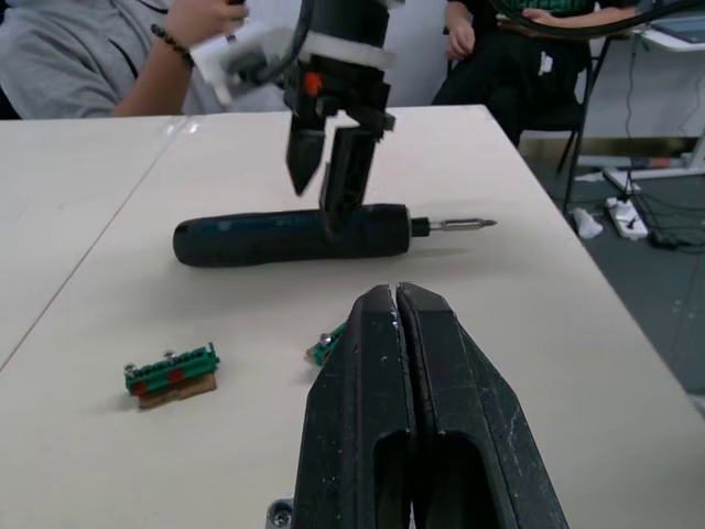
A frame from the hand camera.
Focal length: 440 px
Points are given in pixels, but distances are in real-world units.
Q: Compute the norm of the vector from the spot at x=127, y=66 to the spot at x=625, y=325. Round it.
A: About 87 cm
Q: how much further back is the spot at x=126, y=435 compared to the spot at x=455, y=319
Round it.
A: About 15 cm
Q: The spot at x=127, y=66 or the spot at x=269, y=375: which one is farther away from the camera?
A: The spot at x=127, y=66
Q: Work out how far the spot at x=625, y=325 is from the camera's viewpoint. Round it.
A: About 27 cm
